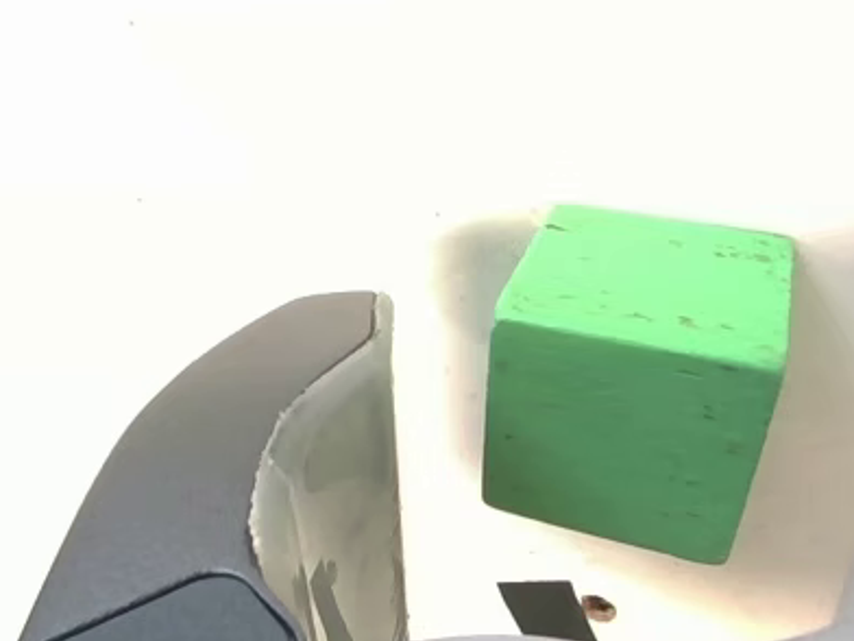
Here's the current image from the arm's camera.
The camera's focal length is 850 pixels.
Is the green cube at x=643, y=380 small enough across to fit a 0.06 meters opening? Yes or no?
yes
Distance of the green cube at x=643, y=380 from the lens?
0.119 meters
